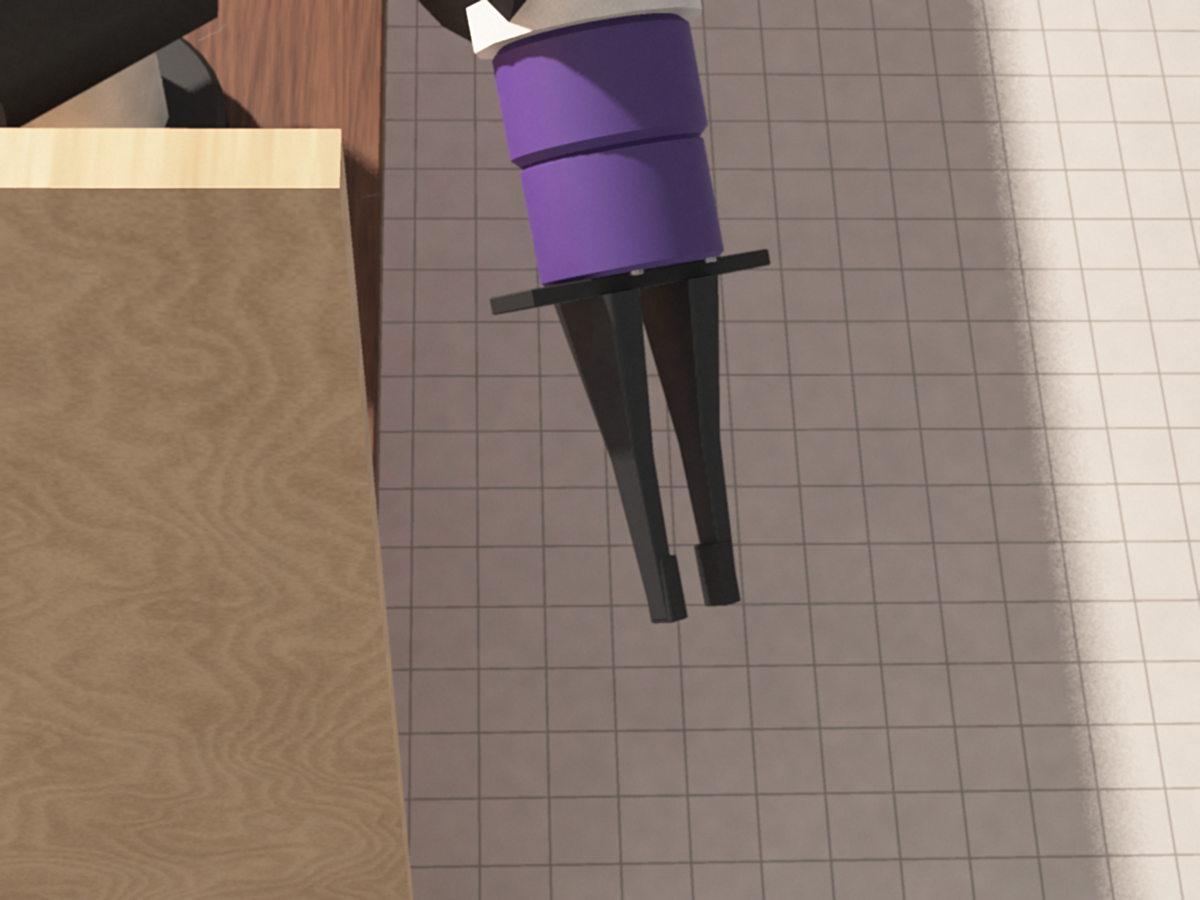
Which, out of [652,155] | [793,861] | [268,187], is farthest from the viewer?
[793,861]

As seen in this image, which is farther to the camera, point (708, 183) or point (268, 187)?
point (708, 183)

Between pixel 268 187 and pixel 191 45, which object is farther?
pixel 191 45

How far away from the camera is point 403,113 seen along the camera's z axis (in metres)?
2.050

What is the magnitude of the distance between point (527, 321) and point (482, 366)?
6.1 cm

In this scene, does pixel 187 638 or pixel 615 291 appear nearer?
pixel 615 291

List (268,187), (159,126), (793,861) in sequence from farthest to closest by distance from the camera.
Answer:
1. (793,861)
2. (159,126)
3. (268,187)

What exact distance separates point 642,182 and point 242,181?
0.546 ft

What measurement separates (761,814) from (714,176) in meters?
0.618

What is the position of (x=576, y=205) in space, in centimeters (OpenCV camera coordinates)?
(-0.8, -8.1, 72.7)

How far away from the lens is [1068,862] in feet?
5.694

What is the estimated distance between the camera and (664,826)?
1734mm

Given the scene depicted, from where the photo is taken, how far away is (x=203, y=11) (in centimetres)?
100.6

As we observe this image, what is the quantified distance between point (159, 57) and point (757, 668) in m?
0.864

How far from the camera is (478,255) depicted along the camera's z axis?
1979mm

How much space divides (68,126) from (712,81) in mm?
1129

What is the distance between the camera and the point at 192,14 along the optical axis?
1002mm

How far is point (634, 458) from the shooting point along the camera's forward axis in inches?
29.22

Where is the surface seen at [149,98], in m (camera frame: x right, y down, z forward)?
(-0.217, -0.170, 1.054)

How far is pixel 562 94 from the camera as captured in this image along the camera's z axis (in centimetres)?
72.1

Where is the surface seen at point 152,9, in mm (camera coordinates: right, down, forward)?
(-201, -198, 981)

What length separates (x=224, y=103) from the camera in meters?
1.103

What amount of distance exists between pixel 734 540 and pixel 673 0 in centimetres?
115.8
